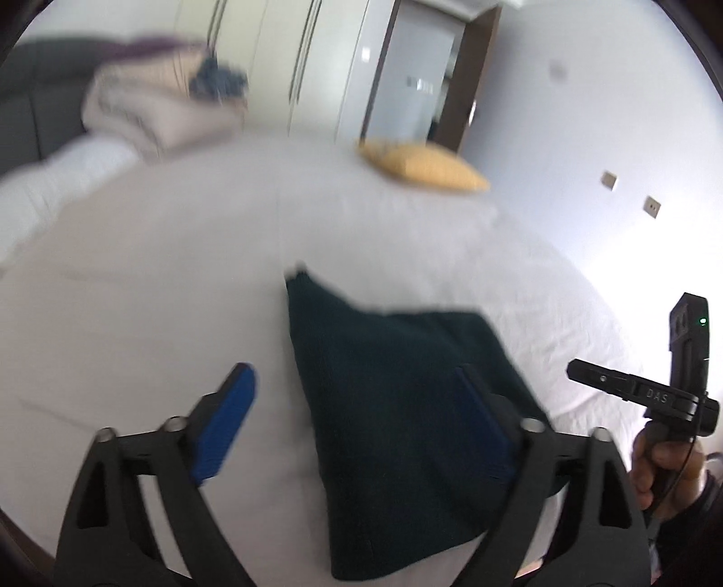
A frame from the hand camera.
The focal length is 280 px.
Input: How far apart are the dark green garment located at column 398, row 420 and the yellow cushion located at column 425, row 167 in real space, point to point?
Output: around 0.938 meters
Input: Given the yellow cushion located at column 425, row 167 and point column 122, row 264, return the one closer to the camera.
Output: point column 122, row 264
Input: Between point column 137, row 261 and the dark green garment located at column 398, row 420, which is at greater depth?
Output: point column 137, row 261
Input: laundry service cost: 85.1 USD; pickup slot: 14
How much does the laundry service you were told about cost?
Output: 85.1 USD
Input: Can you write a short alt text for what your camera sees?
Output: A dark piece of fabric lies on a pale bed in a bedroom, with gripper jaws in the foreground.
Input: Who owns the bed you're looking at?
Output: I can't tell from the photo.
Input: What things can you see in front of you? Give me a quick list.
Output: Bed, dark cloth, cushion, folded bedding, wardrobe, open door, wall sockets, a hand holding a device
